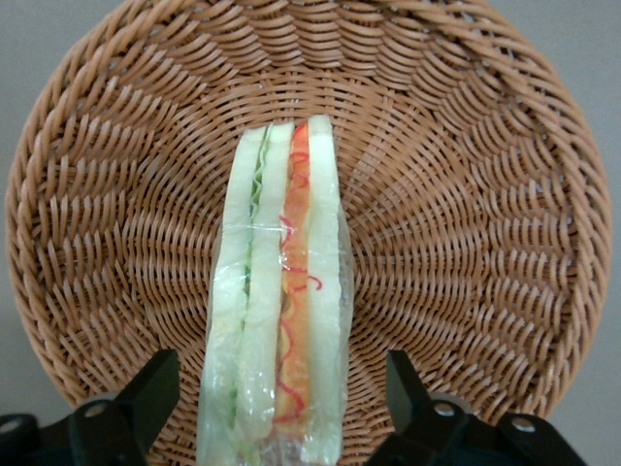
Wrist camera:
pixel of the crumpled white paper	Crumpled white paper not found
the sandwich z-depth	12.4 cm
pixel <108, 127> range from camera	18.6 cm
